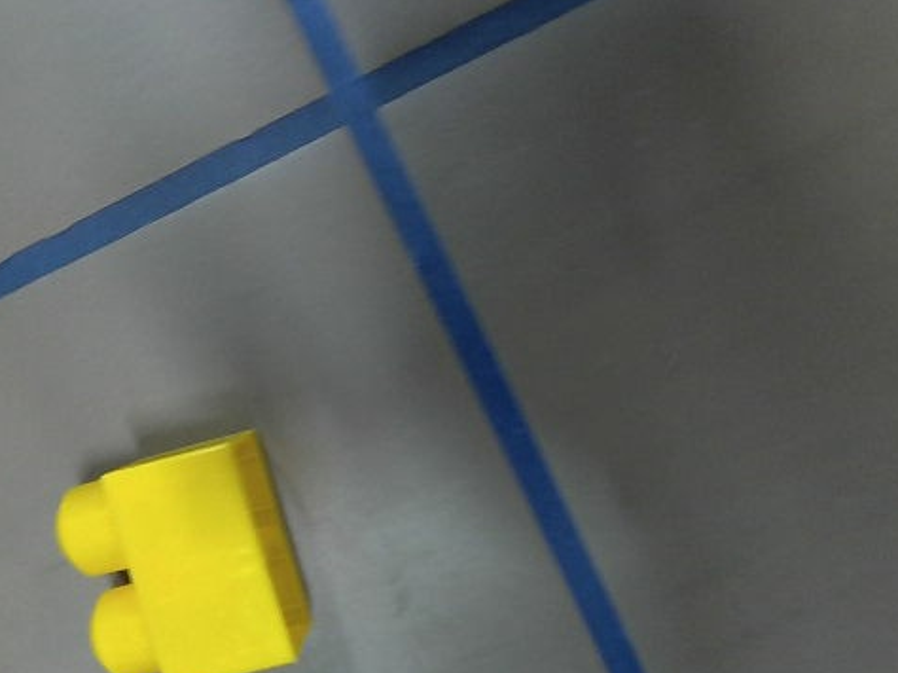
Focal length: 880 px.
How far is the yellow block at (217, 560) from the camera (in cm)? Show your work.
True size ≈ 5.4 cm
Opposite edges: (104, 594), (288, 540)
Size in pixels = sqrt((288 - 104)^2 + (594 - 540)^2) = 192 px
Depth = focal length * true size / size in pixels = 880 * 5.4 / 192 = 24.8 cm
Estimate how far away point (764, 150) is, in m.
0.246
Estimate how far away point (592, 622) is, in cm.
26.3
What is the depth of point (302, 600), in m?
0.259
